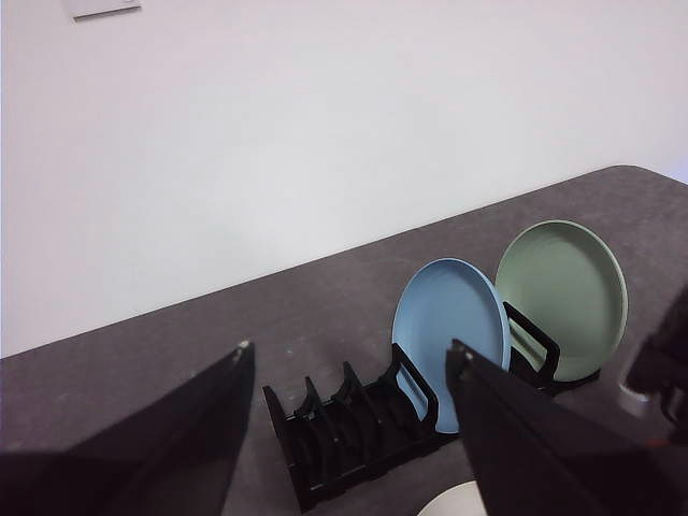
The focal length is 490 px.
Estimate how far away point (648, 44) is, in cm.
99.6
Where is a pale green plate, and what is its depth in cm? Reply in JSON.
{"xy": [560, 274], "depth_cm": 62.9}
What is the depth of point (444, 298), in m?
0.61
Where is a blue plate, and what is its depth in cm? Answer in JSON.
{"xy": [449, 301], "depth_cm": 60.3}
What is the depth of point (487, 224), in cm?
97.7
